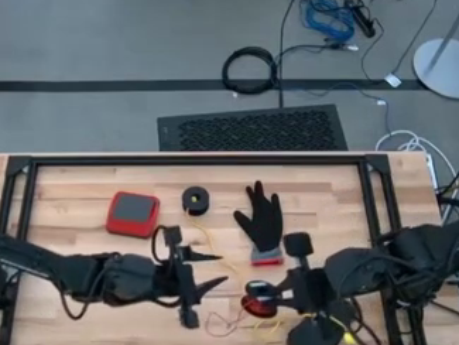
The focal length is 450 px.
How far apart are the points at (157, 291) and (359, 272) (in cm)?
32.9
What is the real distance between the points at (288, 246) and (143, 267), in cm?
23.8
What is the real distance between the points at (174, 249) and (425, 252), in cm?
39.9
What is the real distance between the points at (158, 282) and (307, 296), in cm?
25.0
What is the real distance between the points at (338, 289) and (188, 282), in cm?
23.3
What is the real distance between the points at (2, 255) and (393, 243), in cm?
58.3
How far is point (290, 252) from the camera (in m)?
0.732
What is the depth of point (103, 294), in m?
0.720
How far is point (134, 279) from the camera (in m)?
0.684
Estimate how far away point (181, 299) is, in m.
0.800
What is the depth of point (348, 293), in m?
0.691
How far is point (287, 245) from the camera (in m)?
0.736
